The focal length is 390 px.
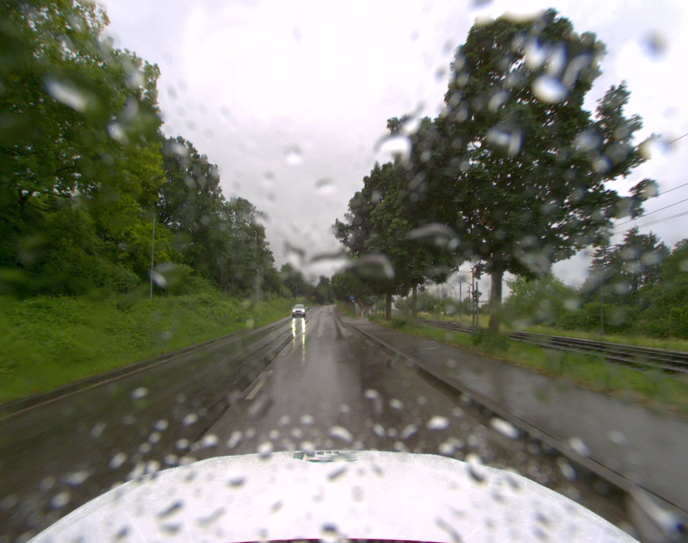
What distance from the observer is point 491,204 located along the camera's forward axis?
1075 cm

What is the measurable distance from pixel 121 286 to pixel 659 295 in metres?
70.5

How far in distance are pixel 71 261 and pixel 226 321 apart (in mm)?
9037

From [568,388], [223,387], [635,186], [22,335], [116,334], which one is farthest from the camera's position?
[116,334]

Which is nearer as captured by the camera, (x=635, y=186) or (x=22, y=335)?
(x=22, y=335)

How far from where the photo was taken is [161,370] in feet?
30.2

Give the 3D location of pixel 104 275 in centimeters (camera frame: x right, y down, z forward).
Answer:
(-1370, 26, 2119)

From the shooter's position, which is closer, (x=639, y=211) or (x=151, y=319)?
(x=639, y=211)

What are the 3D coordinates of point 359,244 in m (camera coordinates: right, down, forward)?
(1.16, -2.12, 32.03)

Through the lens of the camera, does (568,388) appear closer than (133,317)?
Yes

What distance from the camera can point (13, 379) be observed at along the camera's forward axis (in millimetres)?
6383

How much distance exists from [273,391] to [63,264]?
16.3 metres

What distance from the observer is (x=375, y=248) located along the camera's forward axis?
873 inches

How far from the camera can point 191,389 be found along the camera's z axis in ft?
23.0

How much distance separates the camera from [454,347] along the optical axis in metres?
12.4

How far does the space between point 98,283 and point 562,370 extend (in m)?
22.4

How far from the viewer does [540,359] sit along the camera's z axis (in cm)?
846

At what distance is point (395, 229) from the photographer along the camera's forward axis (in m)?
21.0

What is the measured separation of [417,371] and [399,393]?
2.53 meters

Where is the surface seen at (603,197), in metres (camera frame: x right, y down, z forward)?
(6.72, -1.86, 10.76)

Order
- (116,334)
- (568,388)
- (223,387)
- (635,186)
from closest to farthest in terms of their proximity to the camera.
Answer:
1. (568,388)
2. (223,387)
3. (635,186)
4. (116,334)

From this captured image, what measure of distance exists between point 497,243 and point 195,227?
30.5 m

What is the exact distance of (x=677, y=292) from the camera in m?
53.7
